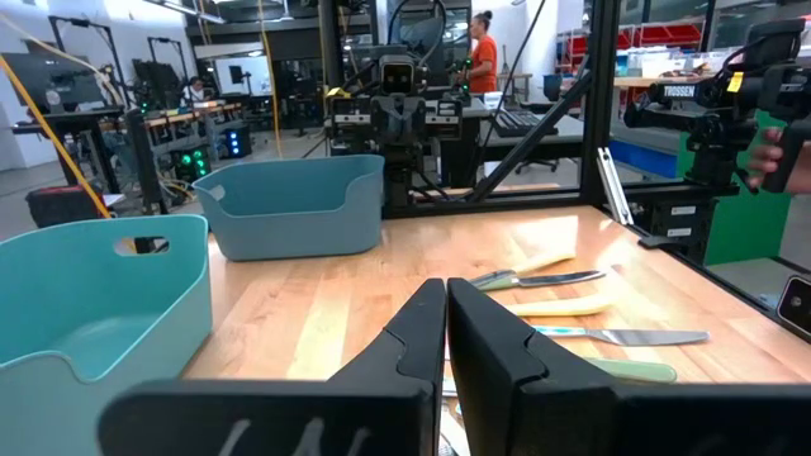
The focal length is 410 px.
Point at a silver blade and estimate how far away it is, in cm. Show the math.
Location: (629, 337)
Opposite edges: (593, 337), (707, 337)
Apparent size = 707 - 593 = 114 px
True size ~ 10.5 cm
Depth = focal length * true size / apparent size = 410 * 10.5 / 114 = 37.8 cm
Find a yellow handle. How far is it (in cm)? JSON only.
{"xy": [581, 305], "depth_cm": 44.4}
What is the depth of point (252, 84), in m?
4.652
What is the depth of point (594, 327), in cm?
41.6
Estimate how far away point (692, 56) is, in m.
2.417
